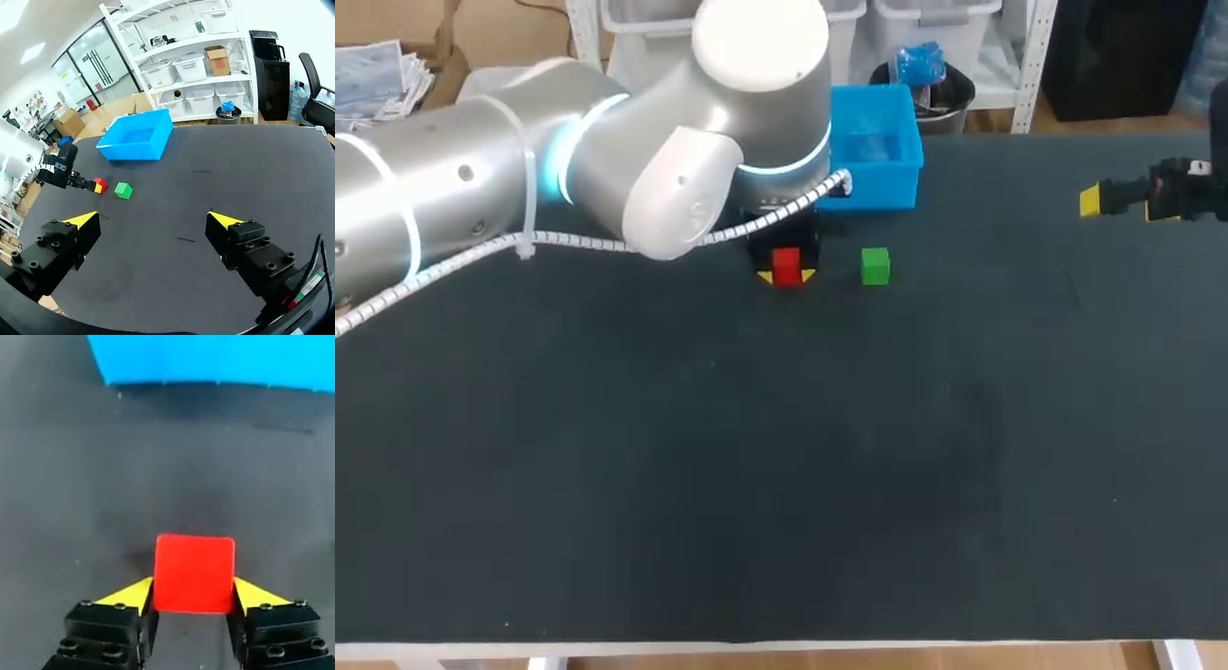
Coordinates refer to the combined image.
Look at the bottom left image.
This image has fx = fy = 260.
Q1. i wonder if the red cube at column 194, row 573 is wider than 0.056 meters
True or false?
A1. false

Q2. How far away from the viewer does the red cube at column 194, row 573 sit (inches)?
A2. 4 inches

